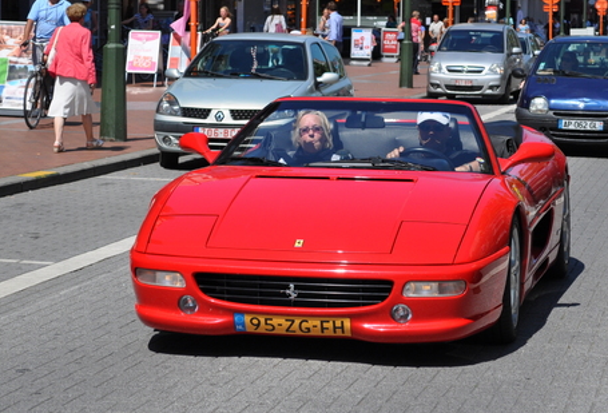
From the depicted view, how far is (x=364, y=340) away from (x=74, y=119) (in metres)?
15.9

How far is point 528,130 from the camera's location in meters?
8.89

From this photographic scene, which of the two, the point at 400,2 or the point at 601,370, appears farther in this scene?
the point at 400,2

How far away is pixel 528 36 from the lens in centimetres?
3547

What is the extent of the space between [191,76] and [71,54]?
5.66 feet

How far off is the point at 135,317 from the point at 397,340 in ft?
6.40

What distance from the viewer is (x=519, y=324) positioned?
723 centimetres

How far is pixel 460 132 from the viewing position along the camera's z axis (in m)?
7.25

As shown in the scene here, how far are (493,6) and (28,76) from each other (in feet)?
150

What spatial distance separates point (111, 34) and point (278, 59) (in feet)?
7.85

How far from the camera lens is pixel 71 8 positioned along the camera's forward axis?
51.8ft

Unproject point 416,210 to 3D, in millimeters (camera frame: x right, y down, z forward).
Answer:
(533, 19, 6318)

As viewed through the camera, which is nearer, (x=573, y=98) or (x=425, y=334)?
(x=425, y=334)

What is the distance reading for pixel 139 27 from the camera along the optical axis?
33.0 metres

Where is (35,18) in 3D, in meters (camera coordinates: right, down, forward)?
(-3.96, -2.78, 19.81)

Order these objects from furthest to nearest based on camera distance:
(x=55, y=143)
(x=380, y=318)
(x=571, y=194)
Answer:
1. (x=55, y=143)
2. (x=571, y=194)
3. (x=380, y=318)

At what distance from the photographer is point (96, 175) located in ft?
49.0

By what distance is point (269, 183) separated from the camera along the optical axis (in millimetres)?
6736

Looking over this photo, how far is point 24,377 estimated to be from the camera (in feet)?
19.9

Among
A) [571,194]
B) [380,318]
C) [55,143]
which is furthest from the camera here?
[55,143]

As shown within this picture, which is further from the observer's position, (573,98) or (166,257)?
(573,98)

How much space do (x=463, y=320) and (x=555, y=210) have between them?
2246mm

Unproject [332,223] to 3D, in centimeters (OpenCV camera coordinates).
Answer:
(13, 8, 621)
